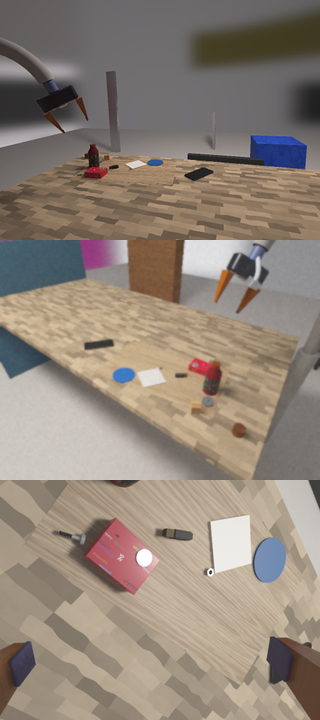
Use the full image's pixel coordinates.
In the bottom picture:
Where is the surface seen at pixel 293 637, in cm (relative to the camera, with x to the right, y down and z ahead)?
(32.6, 9.1, 59.9)

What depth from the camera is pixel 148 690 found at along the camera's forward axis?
1.404 feet

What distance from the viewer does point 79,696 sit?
0.368 m

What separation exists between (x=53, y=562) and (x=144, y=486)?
17.3cm

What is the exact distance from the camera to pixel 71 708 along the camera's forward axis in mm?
366

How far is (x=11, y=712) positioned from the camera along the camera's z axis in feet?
1.068

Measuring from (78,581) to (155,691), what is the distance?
9.59 inches

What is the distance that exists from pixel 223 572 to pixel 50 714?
37.8 cm

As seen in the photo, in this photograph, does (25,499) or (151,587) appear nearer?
(25,499)

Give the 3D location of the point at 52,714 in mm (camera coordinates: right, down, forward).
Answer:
(-163, 174, 354)

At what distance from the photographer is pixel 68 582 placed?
330mm

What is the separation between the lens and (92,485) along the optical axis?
32.0 centimetres

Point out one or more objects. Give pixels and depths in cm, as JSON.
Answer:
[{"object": "box", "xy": [120, 556], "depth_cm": 32.8}, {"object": "tile", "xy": [230, 543], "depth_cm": 44.5}, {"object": "nut", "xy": [207, 572], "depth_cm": 43.0}, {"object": "coaster", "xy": [269, 560], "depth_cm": 50.1}, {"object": "bolt", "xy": [74, 537], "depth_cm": 31.2}, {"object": "plug", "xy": [177, 534], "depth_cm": 37.4}]

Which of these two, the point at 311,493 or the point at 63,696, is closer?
the point at 63,696

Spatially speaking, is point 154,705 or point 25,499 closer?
point 25,499

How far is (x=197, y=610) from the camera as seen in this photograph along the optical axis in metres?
0.444

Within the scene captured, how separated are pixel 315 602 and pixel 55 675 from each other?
24.07 inches

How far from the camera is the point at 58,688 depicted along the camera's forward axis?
1.151 ft
